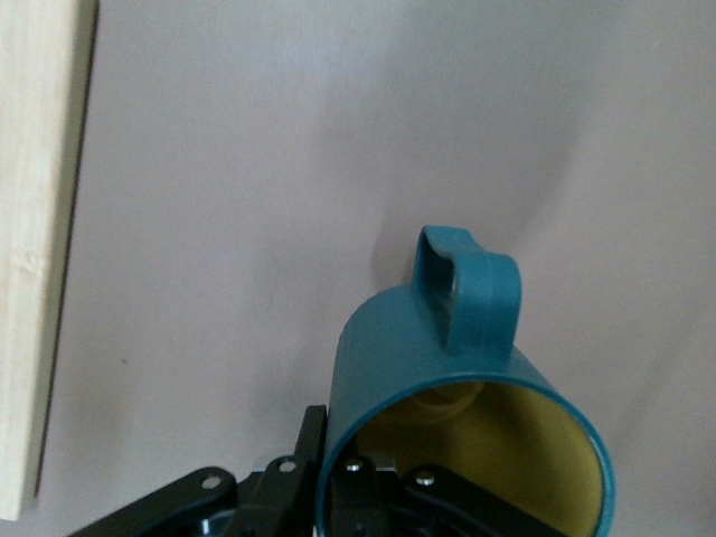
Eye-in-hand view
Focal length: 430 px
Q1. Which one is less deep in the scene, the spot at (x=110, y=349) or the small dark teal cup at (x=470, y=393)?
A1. the small dark teal cup at (x=470, y=393)

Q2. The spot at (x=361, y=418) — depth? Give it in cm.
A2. 10.8 centimeters

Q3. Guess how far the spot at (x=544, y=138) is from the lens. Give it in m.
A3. 0.238 meters

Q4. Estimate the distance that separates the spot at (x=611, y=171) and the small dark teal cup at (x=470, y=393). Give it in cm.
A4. 15.2 centimeters

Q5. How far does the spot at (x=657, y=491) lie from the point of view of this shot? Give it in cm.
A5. 30.7 centimeters

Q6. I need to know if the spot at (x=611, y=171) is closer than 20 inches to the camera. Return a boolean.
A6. true

